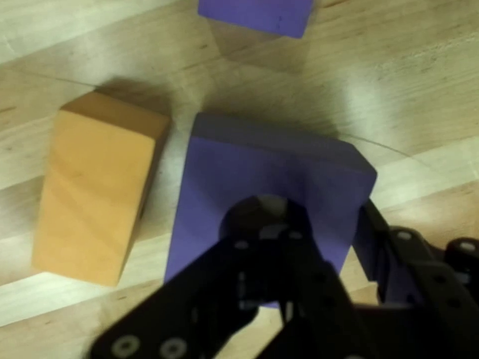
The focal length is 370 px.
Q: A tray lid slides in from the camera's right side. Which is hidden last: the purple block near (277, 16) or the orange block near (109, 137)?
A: the orange block
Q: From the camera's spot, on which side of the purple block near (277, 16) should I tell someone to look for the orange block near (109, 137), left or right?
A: left
